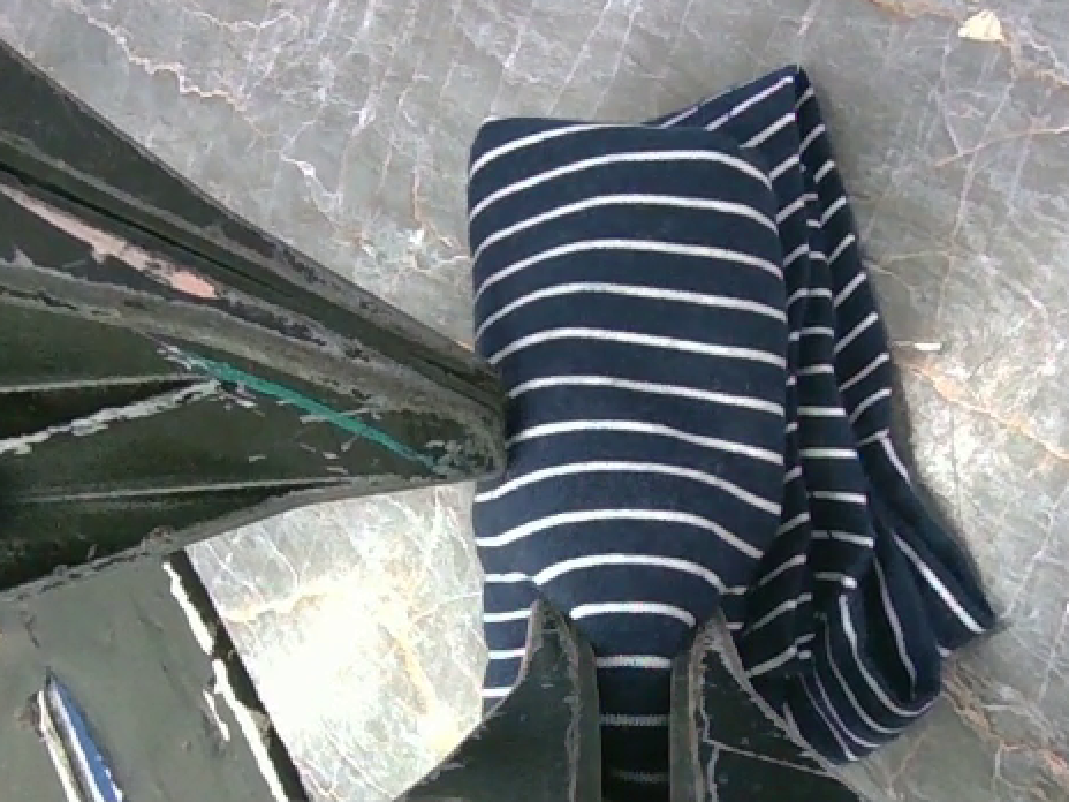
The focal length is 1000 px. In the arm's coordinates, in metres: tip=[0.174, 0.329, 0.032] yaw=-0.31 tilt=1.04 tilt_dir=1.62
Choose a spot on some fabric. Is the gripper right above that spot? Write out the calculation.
Fabric: at (699, 496)
Spot straight below the gripper: (728, 616)
Gap right in the image ~ 0.016 m, after correcting for the viewing angle (in raw pixels, the point is left of the landing spot)
Gap up in the image ~ 0.018 m
Image right, in the arm's axes = (cos(yaw), sin(yaw)) = (cos(-0.31), sin(-0.31)) = (0.952, -0.305)
Image up, in the arm's axes = (-sin(yaw), cos(yaw)) = (0.305, 0.952)
Move = gap right * image right + gap up * image up = 0.016 * (0.952, -0.305) + 0.018 * (0.305, 0.952) = (0.021, 0.012) m
New position = tip + move = (0.174, 0.329) + (0.021, 0.012) = (0.195, 0.341) m
Distance to move = sqrt(0.021**2 + 0.012**2) = 0.024 m
Lined up (within 0.02 m)? 0.024 >= 0.02, so no
